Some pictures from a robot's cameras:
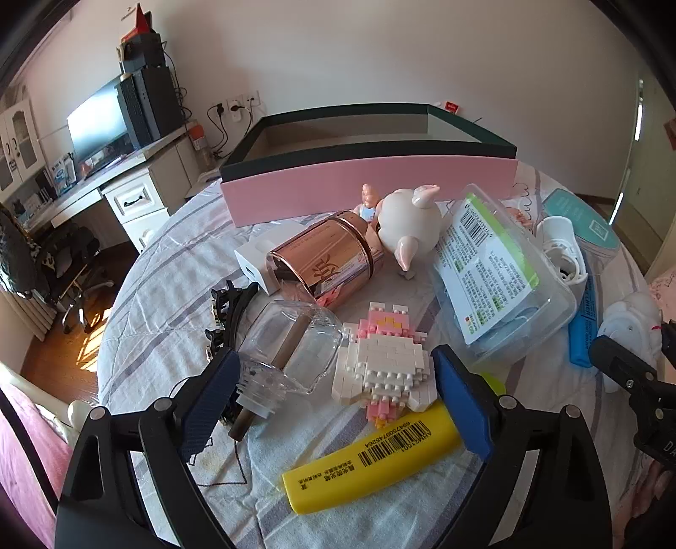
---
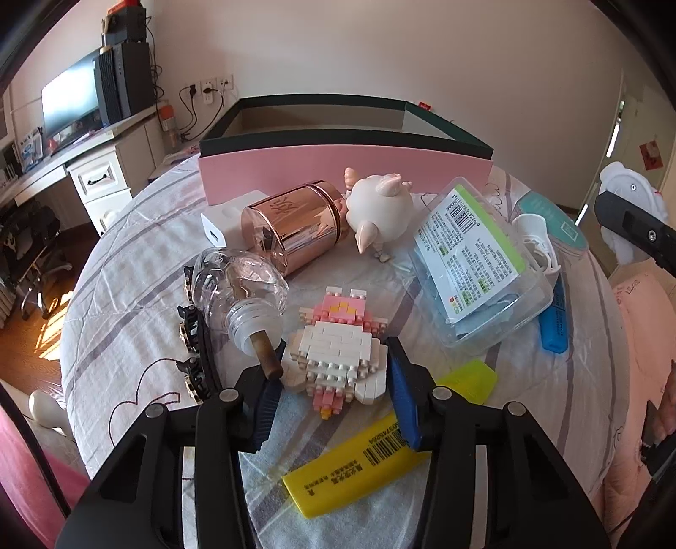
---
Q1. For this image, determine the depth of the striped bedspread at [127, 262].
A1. 154 mm

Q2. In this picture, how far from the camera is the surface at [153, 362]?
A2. 108 mm

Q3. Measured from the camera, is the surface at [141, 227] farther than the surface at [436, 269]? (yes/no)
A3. Yes

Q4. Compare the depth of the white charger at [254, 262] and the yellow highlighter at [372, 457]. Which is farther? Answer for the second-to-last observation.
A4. The white charger

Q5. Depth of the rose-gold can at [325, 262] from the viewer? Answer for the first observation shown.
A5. 134 mm

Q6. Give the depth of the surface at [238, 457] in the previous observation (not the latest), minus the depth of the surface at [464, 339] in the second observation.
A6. -30 mm

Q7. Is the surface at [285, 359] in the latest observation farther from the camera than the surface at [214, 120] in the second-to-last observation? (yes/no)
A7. No

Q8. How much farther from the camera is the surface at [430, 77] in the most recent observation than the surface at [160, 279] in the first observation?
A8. 871 mm

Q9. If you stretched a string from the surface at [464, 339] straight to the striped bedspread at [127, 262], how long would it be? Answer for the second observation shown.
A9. 235 mm

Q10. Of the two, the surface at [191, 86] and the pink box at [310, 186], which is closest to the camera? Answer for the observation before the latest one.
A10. The pink box at [310, 186]

